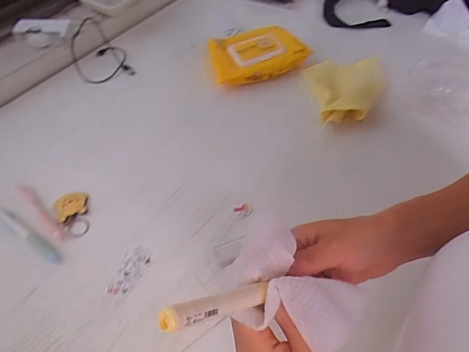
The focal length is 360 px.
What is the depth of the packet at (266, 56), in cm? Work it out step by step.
Opposite edges: (213, 71), (311, 49)
True size ~ 18.5 cm
Size in the image = sqrt((311 - 213)**2 + (71 - 49)**2) = 100 px
Distance from the camera = focal length * true size / size in the image = 360 * 18.5 / 100 = 66.6 cm
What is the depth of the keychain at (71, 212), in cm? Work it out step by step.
Opposite edges: (71, 192), (71, 238)
True size ~ 6.0 cm
Size in the image = 238 - 192 = 46 px
Distance from the camera = focal length * true size / size in the image = 360 * 6.0 / 46 = 47.0 cm
